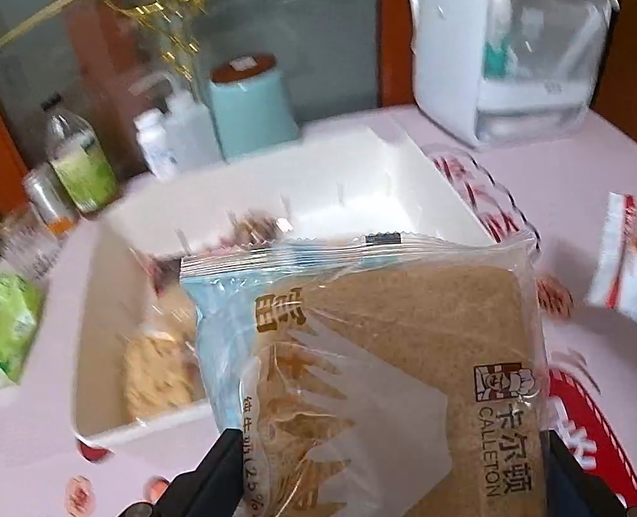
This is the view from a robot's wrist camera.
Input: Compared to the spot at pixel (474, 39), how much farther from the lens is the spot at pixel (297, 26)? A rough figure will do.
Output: Looks like 14 cm.
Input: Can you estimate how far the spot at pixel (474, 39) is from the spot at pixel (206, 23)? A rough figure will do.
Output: Roughly 36 cm in a straight line.
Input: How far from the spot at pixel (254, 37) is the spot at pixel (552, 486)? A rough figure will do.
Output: It's about 61 cm.
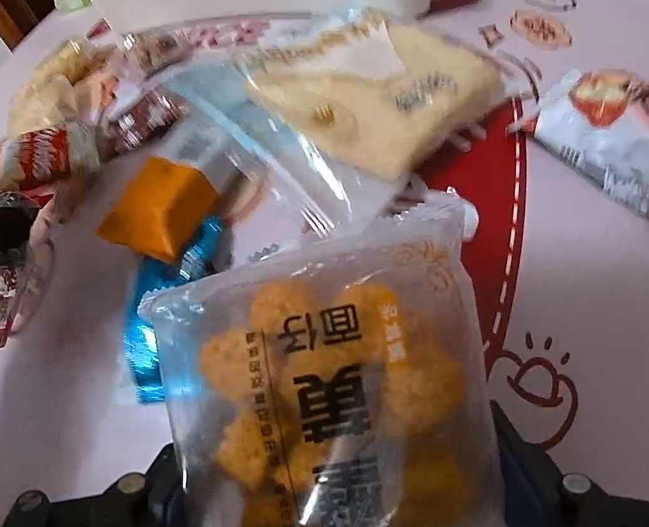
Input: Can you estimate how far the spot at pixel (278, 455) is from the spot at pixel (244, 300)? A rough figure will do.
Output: Roughly 4 cm in a straight line.
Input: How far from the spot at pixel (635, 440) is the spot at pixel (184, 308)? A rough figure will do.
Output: It's about 18 cm.
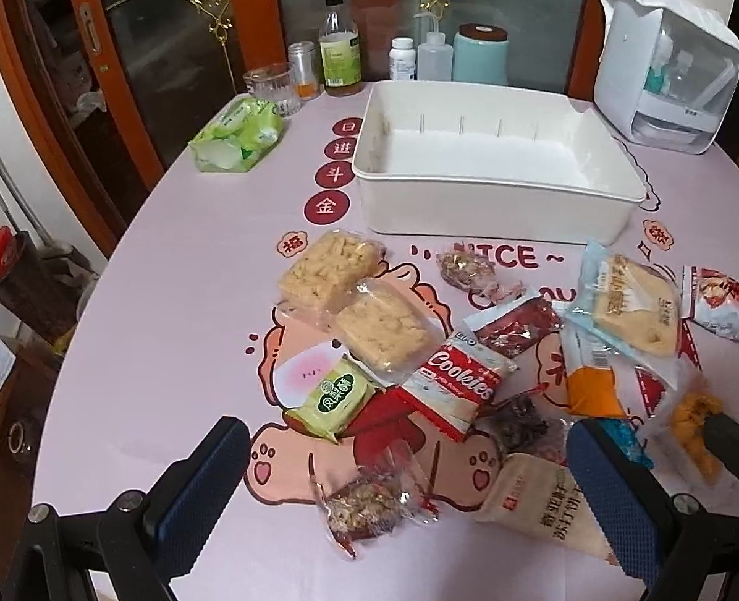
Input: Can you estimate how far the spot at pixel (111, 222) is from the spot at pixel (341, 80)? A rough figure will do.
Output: Roughly 100 cm in a straight line.
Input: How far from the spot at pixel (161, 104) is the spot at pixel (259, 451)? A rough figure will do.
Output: It's about 92 cm.
